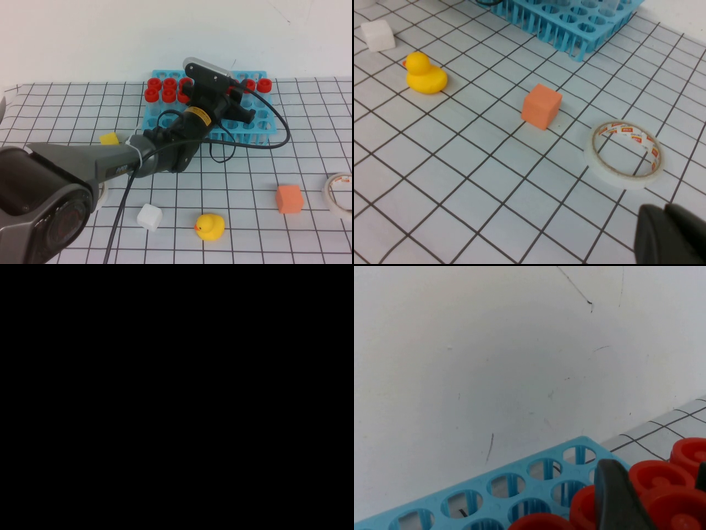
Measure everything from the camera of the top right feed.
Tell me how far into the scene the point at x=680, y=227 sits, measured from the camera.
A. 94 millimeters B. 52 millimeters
A
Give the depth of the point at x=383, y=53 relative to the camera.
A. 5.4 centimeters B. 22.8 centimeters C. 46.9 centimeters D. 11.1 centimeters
C
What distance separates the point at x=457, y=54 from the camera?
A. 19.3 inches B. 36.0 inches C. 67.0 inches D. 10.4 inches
A
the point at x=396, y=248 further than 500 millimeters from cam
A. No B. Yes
A
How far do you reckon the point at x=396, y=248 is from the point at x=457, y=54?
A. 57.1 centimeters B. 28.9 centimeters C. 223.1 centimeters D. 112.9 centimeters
B
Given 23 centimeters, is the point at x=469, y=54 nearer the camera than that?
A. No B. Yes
A
